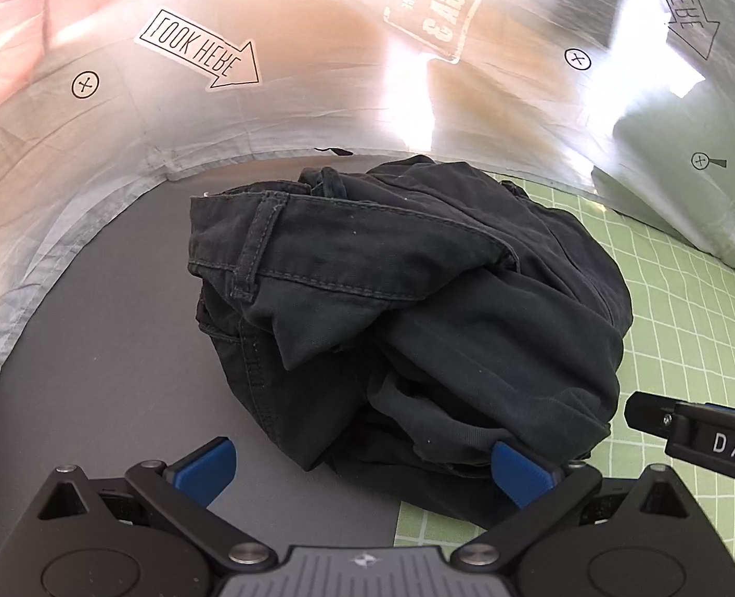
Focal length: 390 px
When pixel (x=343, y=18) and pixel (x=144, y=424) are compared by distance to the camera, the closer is pixel (x=144, y=424).
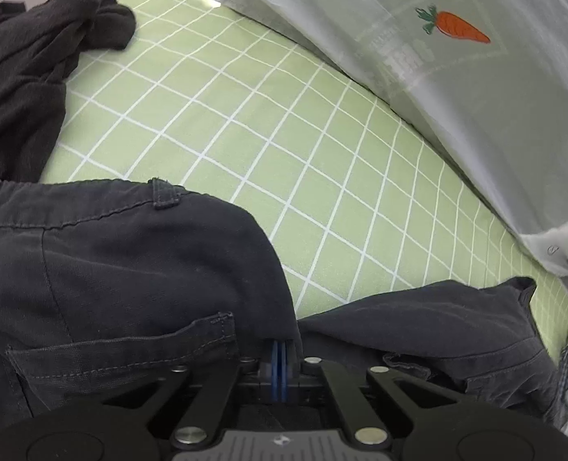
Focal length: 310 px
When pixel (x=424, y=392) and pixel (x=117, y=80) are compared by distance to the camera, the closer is pixel (x=424, y=392).
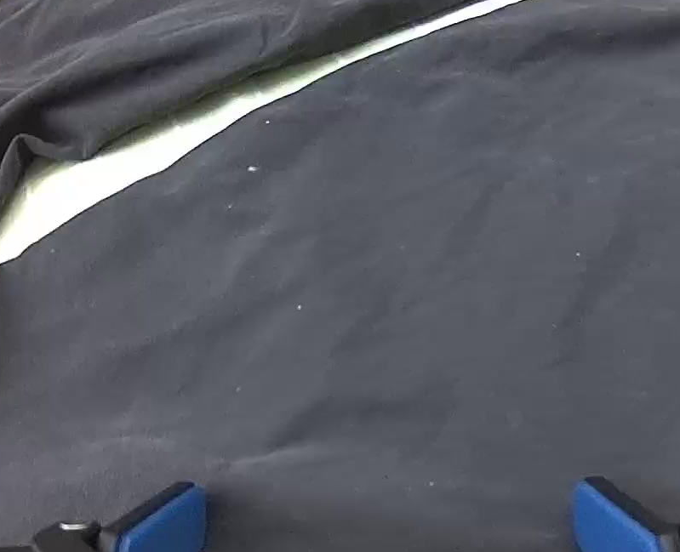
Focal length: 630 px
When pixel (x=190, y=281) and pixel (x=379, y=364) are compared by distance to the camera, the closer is pixel (x=379, y=364).
